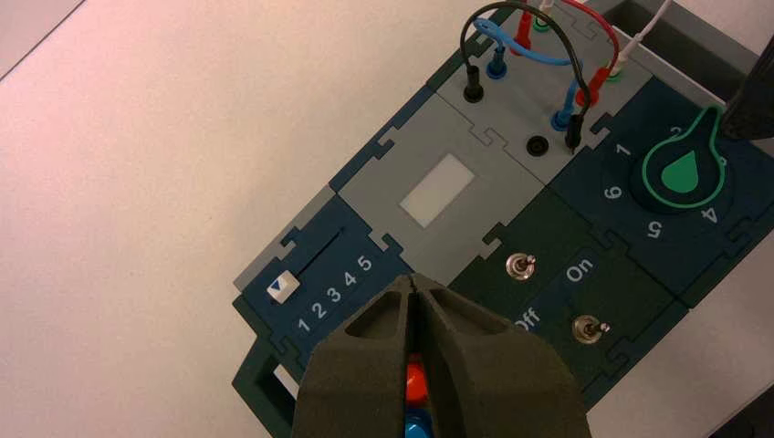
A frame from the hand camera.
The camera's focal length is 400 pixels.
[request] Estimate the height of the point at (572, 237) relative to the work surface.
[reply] Approx. 0.087 m.
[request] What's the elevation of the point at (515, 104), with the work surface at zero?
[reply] Approx. 0.086 m.
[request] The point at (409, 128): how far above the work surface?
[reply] Approx. 0.086 m.
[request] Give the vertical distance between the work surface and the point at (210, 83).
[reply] Approx. 0.000 m.
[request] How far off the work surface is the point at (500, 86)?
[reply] Approx. 0.086 m.
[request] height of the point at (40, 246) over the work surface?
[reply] Approx. 0.000 m.
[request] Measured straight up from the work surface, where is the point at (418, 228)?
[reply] Approx. 0.086 m.
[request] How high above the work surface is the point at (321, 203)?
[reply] Approx. 0.085 m.
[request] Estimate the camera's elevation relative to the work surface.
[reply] Approx. 0.352 m.
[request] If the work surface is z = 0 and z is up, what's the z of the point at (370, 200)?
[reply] Approx. 0.085 m.
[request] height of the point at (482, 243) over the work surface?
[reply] Approx. 0.086 m.
